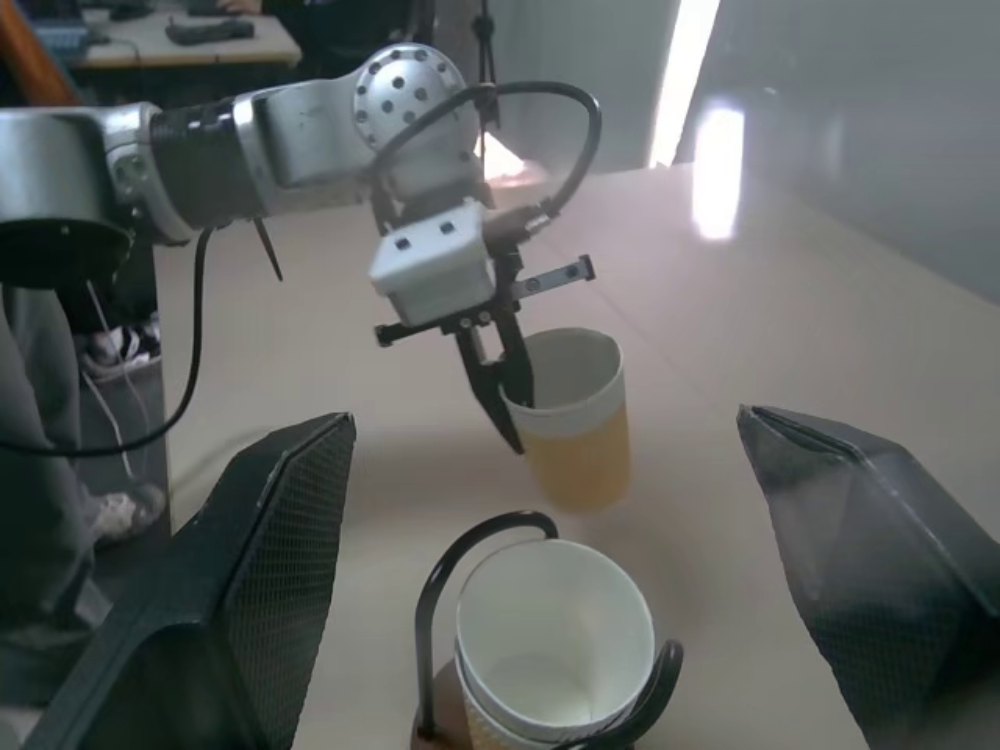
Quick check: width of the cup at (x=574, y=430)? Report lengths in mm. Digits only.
57

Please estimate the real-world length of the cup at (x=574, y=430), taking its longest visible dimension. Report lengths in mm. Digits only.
99

